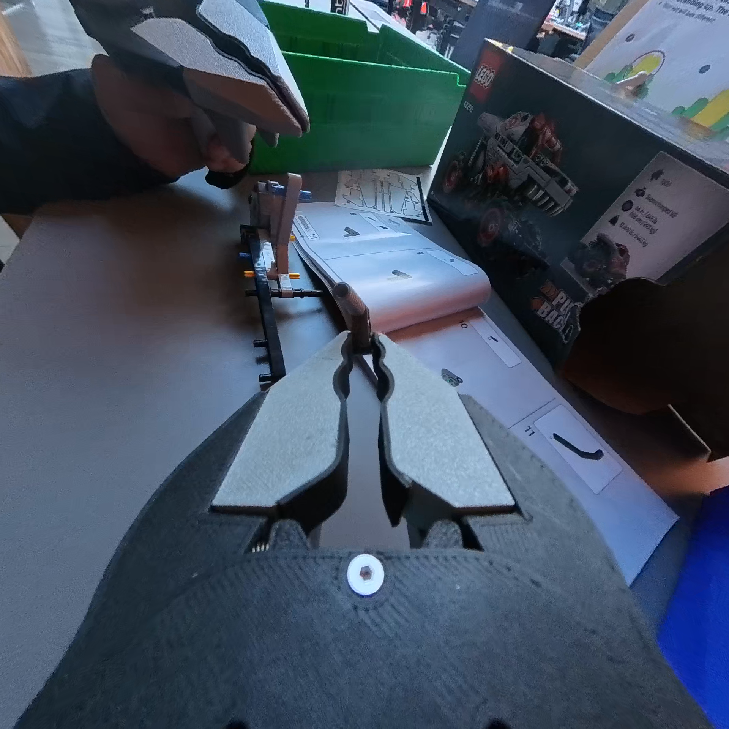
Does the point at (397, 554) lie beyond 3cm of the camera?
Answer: yep
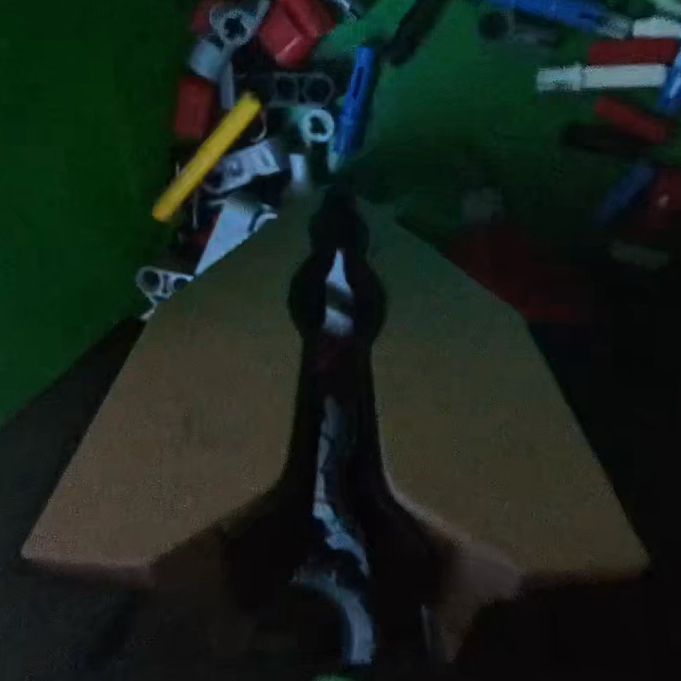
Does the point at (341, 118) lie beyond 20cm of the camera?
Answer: nope
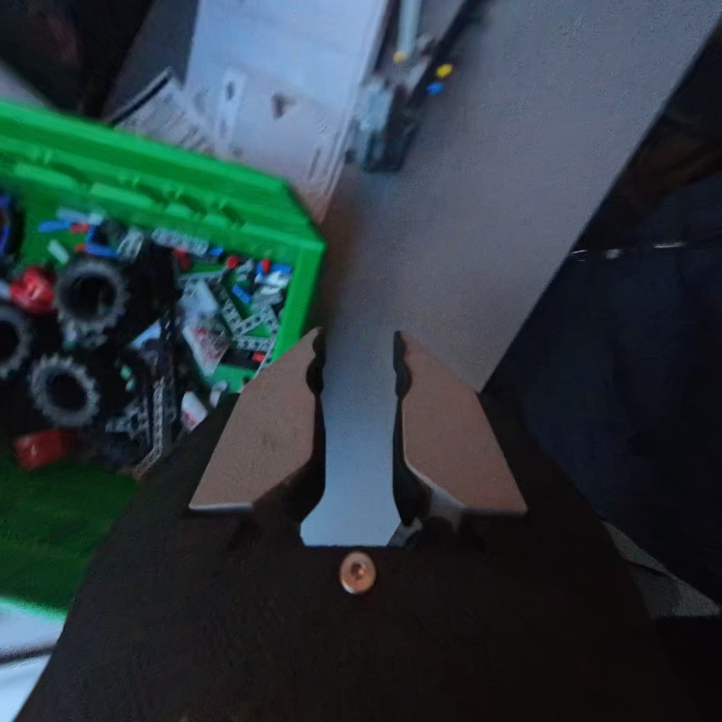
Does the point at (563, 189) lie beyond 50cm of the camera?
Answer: nope
